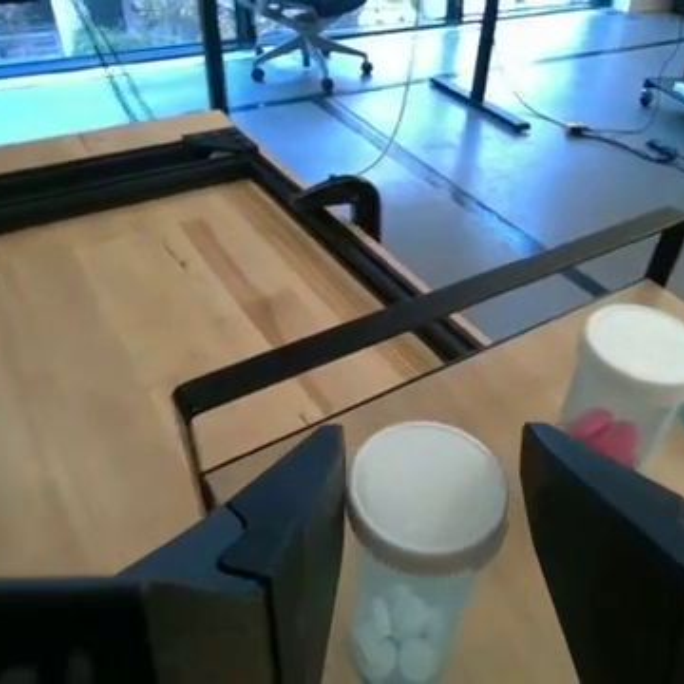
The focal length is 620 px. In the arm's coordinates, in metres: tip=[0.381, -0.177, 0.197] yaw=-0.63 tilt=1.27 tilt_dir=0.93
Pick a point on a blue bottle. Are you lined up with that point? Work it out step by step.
Blue bottle: pixel (424, 538)
Where the gripper would land if it went straight down: (445, 447)
Gap right in the image ~ -0.004 m
Gap up in the image ~ -0.020 m
Image right, in the arm's axes = (cos(yaw), sin(yaw)) = (cos(-0.63), sin(-0.63)) = (0.808, -0.589)
Image up, in the arm's axes = (-sin(yaw), cos(yaw)) = (0.589, 0.808)
Move = gap right * image right + gap up * image up = -0.004 * (0.808, -0.589) + (-0.020) * (0.589, 0.808) = (-0.015, -0.014) m
Target = tip + move = (0.381, -0.177) + (-0.015, -0.014) = (0.366, -0.191) m
Length of the move = sqrt((-0.015)**2 + (-0.014)**2) = 0.021 m
Lined up (within 0.02 m)? 0.021 >= 0.02, so no
